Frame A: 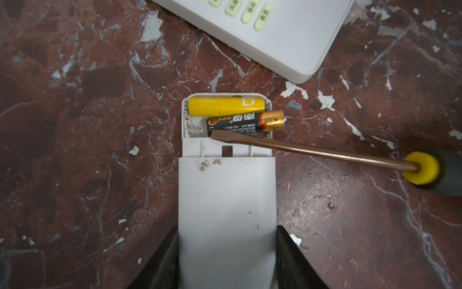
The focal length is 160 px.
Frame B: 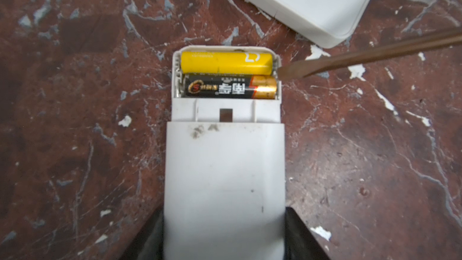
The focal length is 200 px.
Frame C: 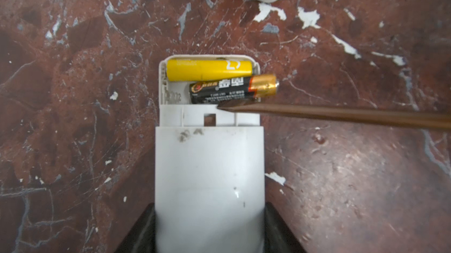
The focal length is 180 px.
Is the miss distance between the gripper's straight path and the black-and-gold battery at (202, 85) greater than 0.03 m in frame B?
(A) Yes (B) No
A
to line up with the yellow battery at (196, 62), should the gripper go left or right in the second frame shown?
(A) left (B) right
A
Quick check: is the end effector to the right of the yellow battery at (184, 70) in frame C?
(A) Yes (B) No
A
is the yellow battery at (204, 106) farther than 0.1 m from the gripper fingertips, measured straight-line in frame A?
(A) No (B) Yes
A
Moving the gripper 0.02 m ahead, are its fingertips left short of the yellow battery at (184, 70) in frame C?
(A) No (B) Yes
B
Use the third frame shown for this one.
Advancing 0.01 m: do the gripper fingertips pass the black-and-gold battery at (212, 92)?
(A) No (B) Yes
A
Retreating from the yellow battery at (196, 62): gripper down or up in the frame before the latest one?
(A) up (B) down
B
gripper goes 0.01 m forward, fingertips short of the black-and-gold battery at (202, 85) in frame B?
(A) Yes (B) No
A
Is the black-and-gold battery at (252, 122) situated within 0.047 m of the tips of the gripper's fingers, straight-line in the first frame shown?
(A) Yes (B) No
B
